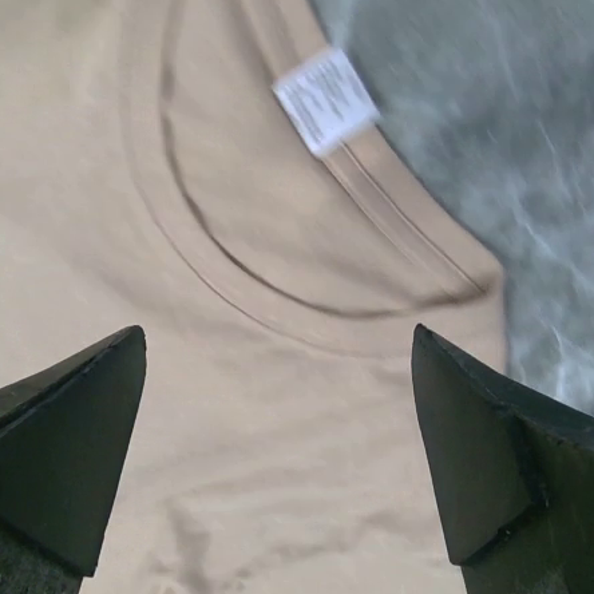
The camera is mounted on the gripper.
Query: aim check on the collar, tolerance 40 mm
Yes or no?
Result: No
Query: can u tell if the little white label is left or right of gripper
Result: Right
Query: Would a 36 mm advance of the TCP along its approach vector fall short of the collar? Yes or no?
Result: Yes
